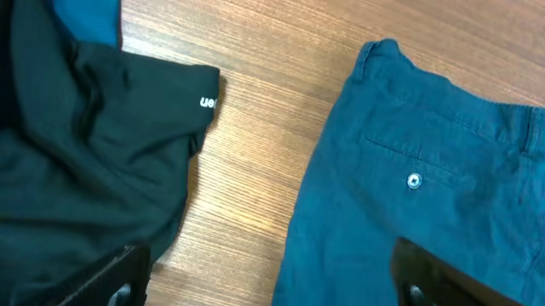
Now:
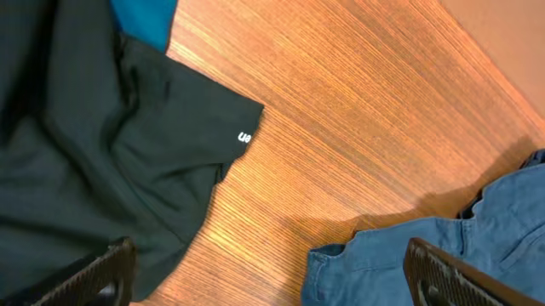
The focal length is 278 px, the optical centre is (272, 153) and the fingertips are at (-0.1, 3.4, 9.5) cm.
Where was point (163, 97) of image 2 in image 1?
[124, 86]
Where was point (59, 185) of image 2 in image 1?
[44, 180]
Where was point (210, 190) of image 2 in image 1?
[188, 160]
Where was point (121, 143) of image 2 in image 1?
[96, 135]
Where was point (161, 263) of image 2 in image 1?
[154, 234]
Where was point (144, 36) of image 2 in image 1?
[95, 39]
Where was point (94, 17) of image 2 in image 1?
[41, 31]
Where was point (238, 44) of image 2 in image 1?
[185, 22]
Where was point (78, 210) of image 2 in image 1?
[67, 200]
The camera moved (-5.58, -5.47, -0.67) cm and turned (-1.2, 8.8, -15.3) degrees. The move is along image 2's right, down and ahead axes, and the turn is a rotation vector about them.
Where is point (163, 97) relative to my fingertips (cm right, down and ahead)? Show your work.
In image 1: (124, 86)
Lens distortion: small
Corrected for the turn = (124, 86) rotated by (1.2, -8.8, 15.3) degrees = (90, 26)
Parallax in x = 90 - 163 = -73 px
Pixels from centre = 90 - 272 = -182 px
Depth = (focal length * move right - pixels from centre * move ahead) / parallax = (278 * (-5.58) - (-182) * (-0.67)) / (-73) = (-1551.24 - 121.94) / (-73) = -1673.18 / (-73) = 22.9 cm
Right of the camera = (x - centre x) * depth / focal length = (163 - 272) * 22.9 / 278 = -9.0 cm
Down from the camera = (y - centre y) * depth / focal length = (97 - 153) * 22.9 / 278 = -4.6 cm
Offset = (right, down, depth) - fingertips = (-9.0, -4.6, 22.9) - (-0.1, 3.4, 9.5) = (-8.9, -8.0, 13.4) cm
Would the fingertips close on that exact spot? no
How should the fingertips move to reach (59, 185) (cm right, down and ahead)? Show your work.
In image 1: (44, 180)
Lens distortion: small
Corrected for the turn = (44, 180) rotated by (1.2, -8.8, 15.3) degrees = (-36, 101)
Parallax in x = -36 - 59 = -95 px
Pixels from centre = -36 - 272 = -308 px
Depth = (focal length * move right - pixels from centre * move ahead) / parallax = (278 * (-5.58) - (-308) * (-0.67)) / (-95) = (-1551.24 - 206.36) / (-95) = -1757.6 / (-95) = 18.5 cm
Right of the camera ~ -14.5 cm
Down from the camera ~ 2.2 cm
Offset = (right, down, depth) - fingertips = (-14.5, 2.2, 18.5) - (-0.1, 3.4, 9.5) = (-14.4, -1.2, 9.0) cm
Would the fingertips close on that exact spot? no
